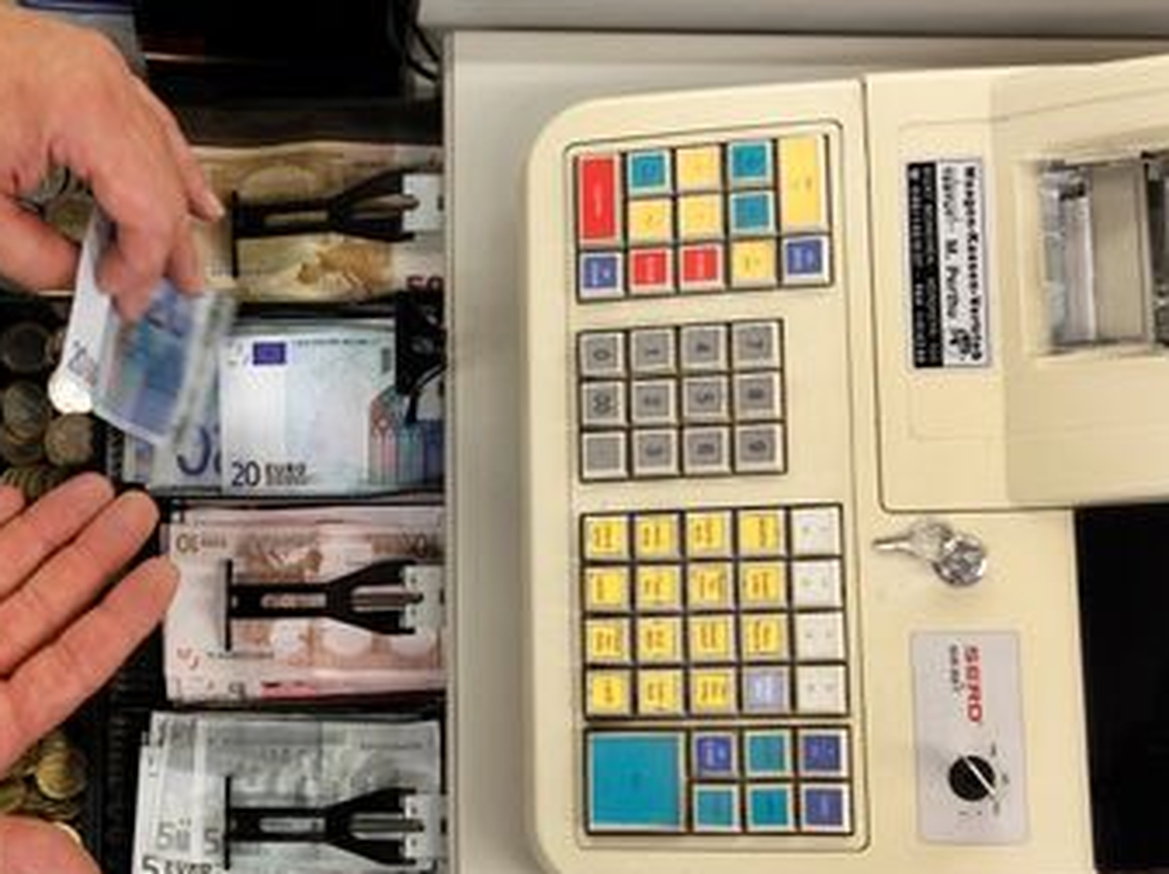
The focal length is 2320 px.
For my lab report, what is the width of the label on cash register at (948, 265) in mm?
approx. 26 millimeters
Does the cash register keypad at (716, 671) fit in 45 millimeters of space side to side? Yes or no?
no
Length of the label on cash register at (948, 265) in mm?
approx. 68 millimeters
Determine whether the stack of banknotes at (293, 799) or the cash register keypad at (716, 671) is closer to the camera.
the cash register keypad
